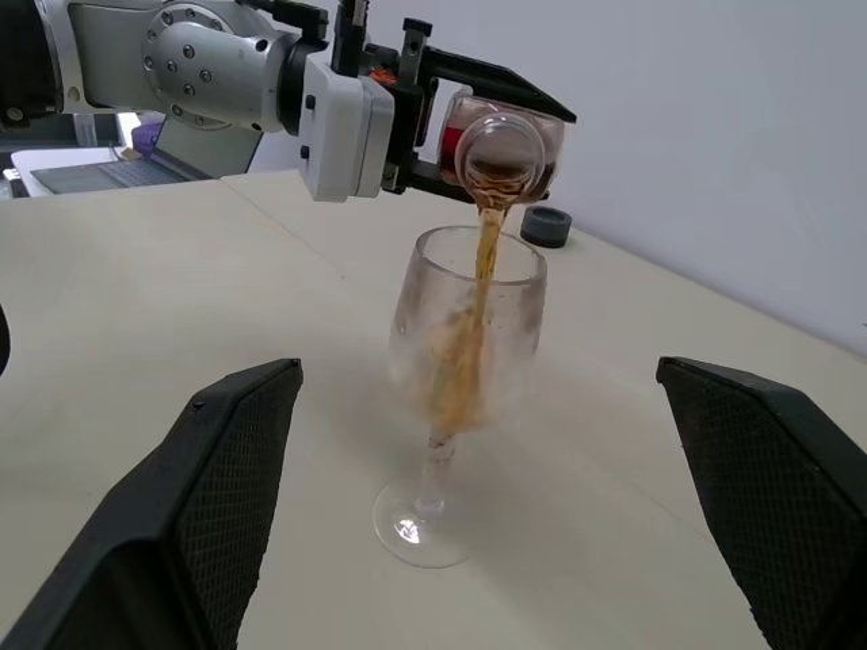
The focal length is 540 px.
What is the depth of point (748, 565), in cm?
7.5
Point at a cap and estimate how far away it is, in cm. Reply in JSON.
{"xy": [546, 226], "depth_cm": 67.8}
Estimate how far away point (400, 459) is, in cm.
34.3
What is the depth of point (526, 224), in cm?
68.8
